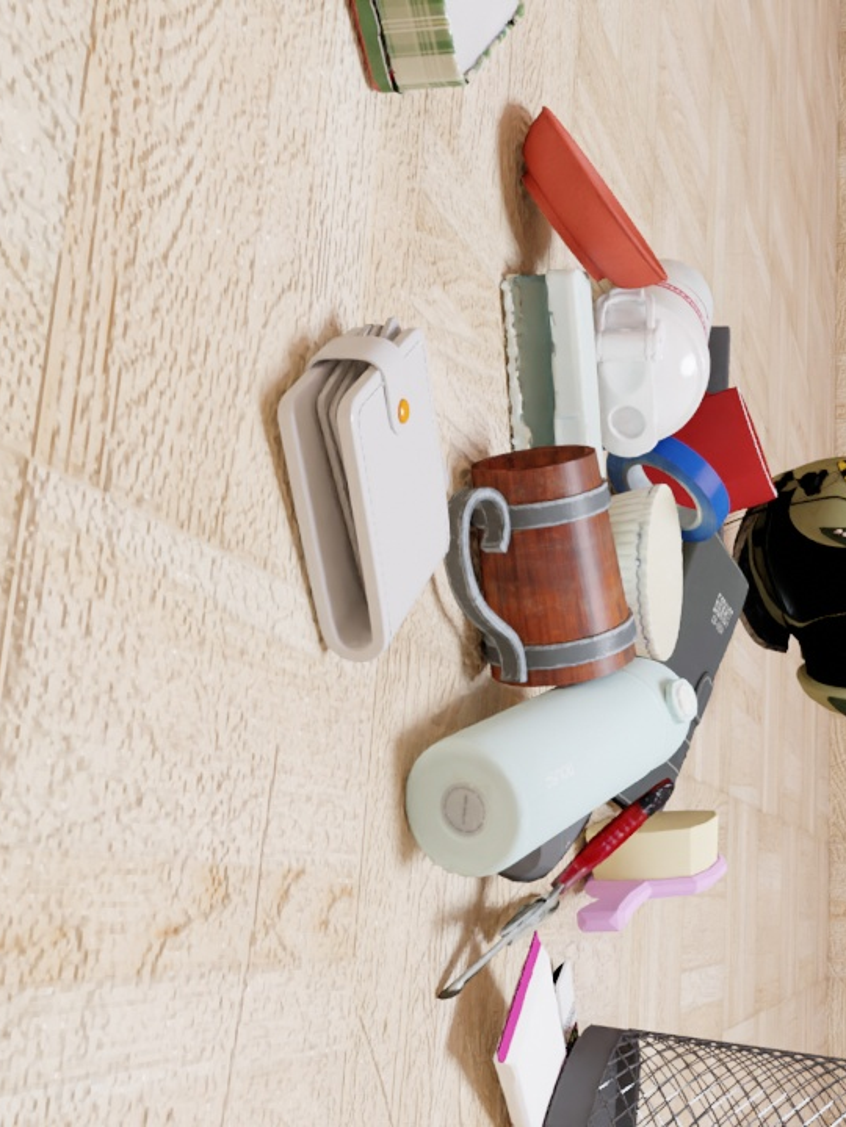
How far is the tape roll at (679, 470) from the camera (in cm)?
97.7
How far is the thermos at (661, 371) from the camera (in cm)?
97.1
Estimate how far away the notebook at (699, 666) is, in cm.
107.0
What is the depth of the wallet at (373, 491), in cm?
59.1
